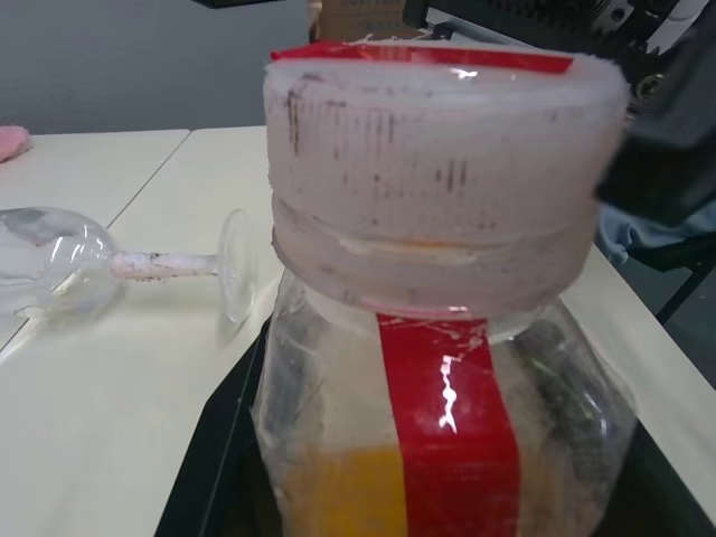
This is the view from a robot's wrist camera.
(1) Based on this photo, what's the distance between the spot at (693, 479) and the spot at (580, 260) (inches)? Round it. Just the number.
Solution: 7
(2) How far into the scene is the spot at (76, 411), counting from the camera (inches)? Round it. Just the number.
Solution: 9
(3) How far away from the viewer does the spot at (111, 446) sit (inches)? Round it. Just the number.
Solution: 8
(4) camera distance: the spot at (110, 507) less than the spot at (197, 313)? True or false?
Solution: true
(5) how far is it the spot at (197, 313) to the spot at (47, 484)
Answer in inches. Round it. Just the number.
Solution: 5
